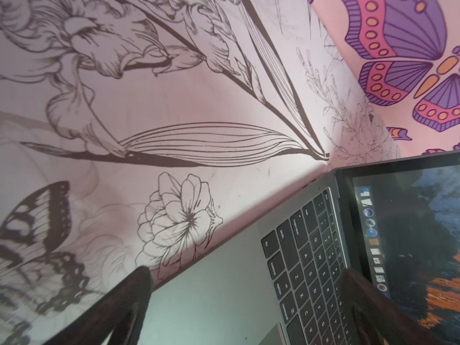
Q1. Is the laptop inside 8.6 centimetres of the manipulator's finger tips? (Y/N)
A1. N

